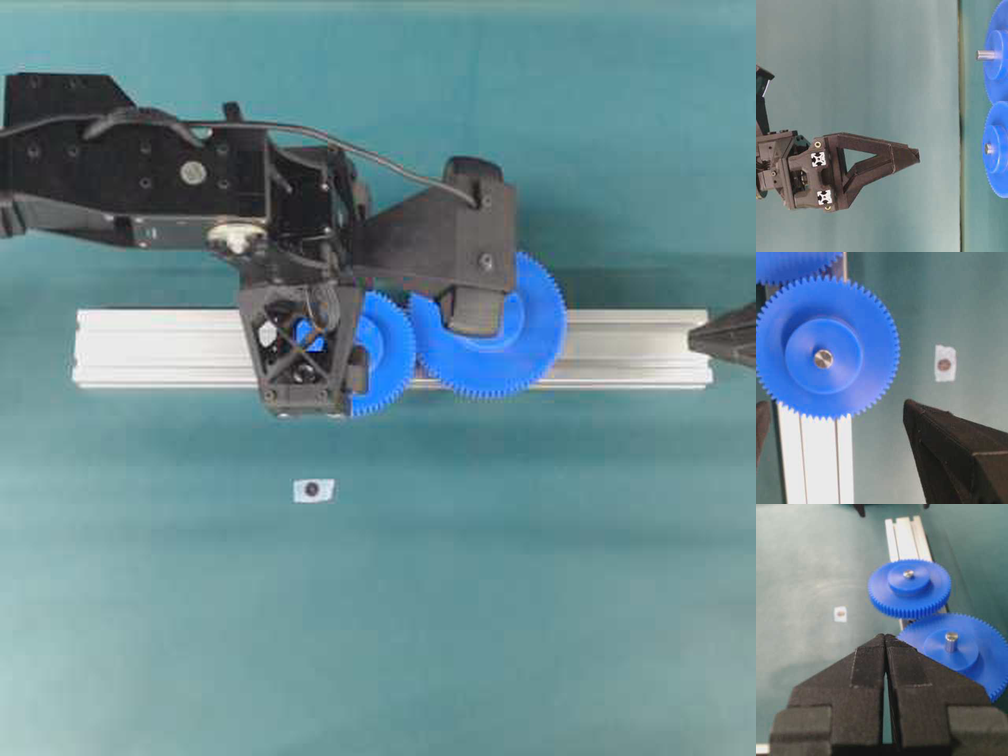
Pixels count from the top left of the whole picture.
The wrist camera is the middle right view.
The shaft at <823, 359> has a width of 0.5 in.
